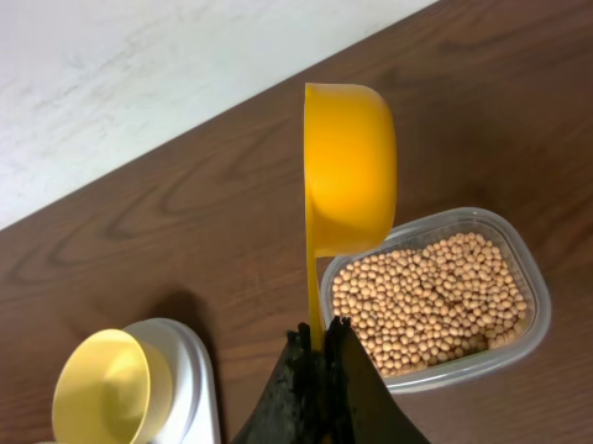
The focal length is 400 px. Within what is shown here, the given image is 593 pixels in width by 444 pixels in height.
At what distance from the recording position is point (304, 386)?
0.244ft

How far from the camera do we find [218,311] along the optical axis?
451 millimetres

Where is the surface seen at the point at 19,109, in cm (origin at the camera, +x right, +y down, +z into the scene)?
(-33.5, -13.7, 49.4)

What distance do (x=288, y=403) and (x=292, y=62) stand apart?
0.510 metres

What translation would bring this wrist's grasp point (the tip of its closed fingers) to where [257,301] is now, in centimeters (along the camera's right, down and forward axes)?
(-4.5, 5.2, 34.1)

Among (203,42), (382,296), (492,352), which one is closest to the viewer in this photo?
(492,352)

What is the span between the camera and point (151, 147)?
59.6 cm

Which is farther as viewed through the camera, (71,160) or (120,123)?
(71,160)

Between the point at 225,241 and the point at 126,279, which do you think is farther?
the point at 126,279

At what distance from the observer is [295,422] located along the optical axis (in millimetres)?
63

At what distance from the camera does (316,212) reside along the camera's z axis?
0.355 feet

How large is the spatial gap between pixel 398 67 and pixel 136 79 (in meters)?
0.317

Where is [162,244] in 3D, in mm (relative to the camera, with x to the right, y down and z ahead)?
(-171, 29, 522)

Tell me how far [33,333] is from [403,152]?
21.44 inches

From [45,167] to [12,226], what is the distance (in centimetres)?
16.5

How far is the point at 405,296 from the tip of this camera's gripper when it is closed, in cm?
23.9

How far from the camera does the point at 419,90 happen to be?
0.448 meters

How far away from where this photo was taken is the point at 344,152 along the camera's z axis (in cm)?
10.7

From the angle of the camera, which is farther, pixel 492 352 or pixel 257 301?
pixel 257 301

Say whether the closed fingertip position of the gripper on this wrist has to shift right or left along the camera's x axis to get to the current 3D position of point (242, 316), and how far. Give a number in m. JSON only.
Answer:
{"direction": "left", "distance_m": 0.061}

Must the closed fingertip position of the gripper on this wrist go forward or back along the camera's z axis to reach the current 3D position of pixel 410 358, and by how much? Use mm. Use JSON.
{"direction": "forward", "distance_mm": 200}

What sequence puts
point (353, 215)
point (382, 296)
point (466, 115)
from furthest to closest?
1. point (466, 115)
2. point (382, 296)
3. point (353, 215)

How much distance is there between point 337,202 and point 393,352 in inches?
8.96

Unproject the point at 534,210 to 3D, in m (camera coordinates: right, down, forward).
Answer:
(0.215, -0.011, 0.352)

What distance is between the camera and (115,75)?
48.3 centimetres

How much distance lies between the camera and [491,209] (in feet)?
1.207

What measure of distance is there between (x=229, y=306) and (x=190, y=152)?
23.4cm
